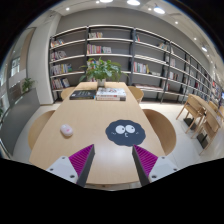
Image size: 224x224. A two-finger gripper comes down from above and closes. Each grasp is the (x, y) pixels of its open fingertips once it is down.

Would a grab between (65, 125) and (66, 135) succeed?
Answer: No

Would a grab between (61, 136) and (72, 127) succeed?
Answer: Yes

